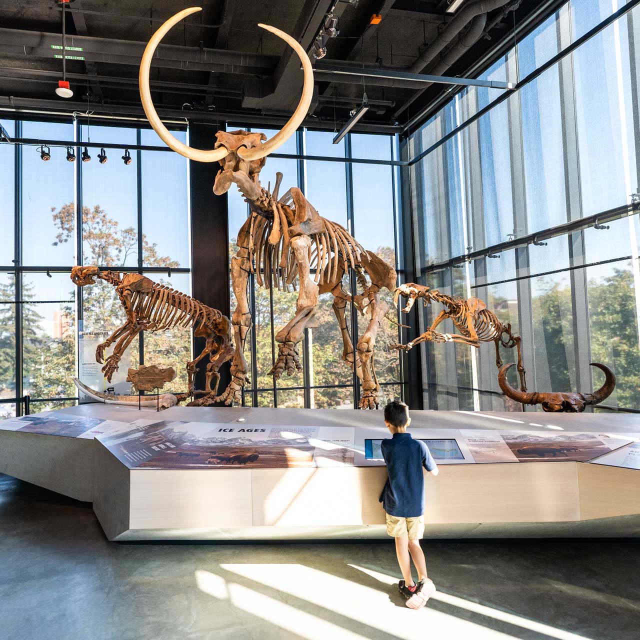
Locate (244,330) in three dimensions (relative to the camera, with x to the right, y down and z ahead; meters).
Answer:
(-0.87, 0.12, 5.76)

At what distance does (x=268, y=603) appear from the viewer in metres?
3.08

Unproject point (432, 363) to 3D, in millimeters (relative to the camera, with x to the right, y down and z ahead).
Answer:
(2714, 1053, 11938)

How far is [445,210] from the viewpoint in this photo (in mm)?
11445

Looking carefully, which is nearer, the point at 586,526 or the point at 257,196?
the point at 586,526

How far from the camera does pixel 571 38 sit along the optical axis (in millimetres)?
7887

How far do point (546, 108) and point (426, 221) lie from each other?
4.23 meters

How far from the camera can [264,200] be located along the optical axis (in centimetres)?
509

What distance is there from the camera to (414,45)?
32.4ft

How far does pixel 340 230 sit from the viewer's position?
632cm

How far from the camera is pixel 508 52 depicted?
9.37m

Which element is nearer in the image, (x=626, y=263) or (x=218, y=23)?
(x=626, y=263)

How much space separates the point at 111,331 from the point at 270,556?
8221 millimetres

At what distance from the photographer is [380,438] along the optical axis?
3.71 meters

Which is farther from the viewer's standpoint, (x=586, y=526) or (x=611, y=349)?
(x=611, y=349)

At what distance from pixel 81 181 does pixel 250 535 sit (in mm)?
9913

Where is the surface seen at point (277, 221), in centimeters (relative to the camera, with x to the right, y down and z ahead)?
(-44, -103, 517)

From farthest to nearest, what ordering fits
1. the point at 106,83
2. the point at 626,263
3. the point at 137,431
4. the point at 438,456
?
the point at 106,83
the point at 626,263
the point at 137,431
the point at 438,456

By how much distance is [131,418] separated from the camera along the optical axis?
5.46m

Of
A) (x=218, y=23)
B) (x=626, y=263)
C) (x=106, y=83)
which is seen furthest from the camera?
(x=106, y=83)

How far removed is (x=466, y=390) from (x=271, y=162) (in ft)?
22.9

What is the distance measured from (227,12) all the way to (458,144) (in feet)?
17.8

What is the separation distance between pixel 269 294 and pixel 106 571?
27.8 feet
